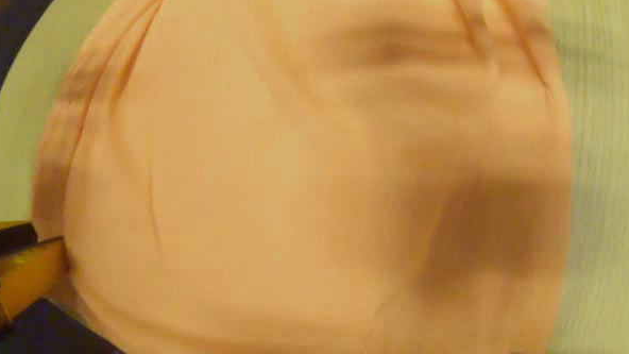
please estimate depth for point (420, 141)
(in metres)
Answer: Its depth is about 0.127 m.
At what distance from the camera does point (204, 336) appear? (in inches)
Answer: The depth is 6.2 in.
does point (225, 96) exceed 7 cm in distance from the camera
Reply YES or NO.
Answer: YES
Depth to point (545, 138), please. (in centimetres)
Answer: 10.8 cm, roughly.
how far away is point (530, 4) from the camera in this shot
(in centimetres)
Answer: It's about 11.5 cm away.
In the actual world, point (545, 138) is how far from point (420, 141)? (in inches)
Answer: Just about 2.0 in.
